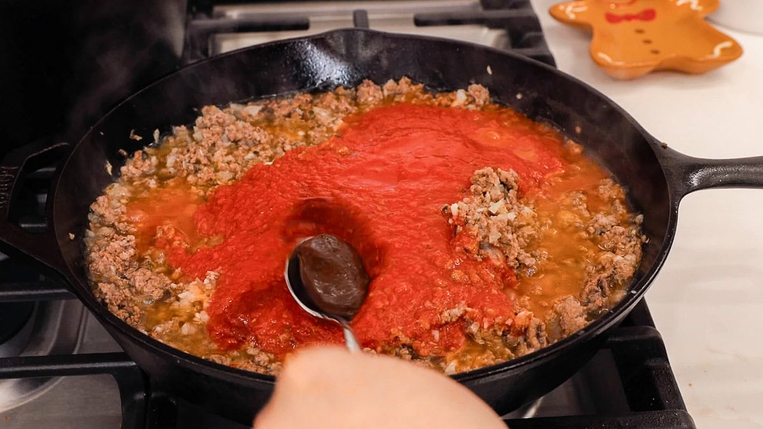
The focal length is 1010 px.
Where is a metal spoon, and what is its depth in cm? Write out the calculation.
Position in the image: (328, 281)
Edge pixels: (306, 239), (358, 349)
Span in the image = sqrt((358 - 306)^2 + (349 - 239)^2) = 122 px
True span: about 5.9 cm
Distance from the camera = focal length * true span / span in the image = 1010 * 5.9 / 122 = 48.8 cm
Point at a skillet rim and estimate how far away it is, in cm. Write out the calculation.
Position in the image: (467, 375)
Edge pixels: (60, 247), (673, 220)
Span in the image = sqrt((673 - 60)^2 + (247 - 220)^2) = 614 px
True span: about 26.7 cm
Distance from the camera = focal length * true span / span in the image = 1010 * 26.7 / 614 = 43.9 cm
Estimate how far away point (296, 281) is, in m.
0.50
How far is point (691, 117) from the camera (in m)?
0.67
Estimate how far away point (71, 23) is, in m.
0.54
